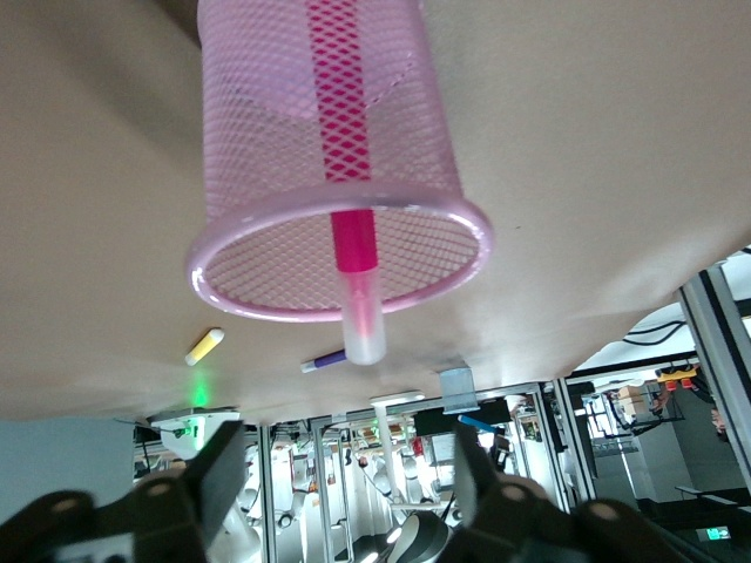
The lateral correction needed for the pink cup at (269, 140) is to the left.
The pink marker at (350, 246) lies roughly 7.6 centimeters from the fingertips.
